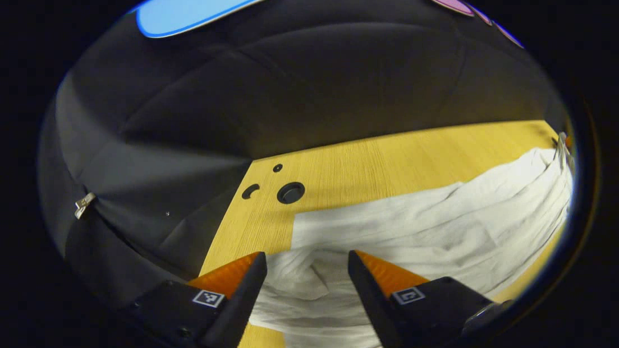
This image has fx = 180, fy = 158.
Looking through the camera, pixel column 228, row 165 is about 43.6 centimeters away.
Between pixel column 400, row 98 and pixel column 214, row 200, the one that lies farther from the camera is pixel column 214, row 200.
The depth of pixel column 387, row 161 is 30.5 centimeters.
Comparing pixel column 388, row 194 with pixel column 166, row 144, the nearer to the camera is pixel column 388, row 194.
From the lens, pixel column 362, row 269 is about 10.8 centimeters away.
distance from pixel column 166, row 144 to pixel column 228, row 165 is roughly 17.9 centimeters
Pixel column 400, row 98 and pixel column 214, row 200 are 53.1 centimeters apart.
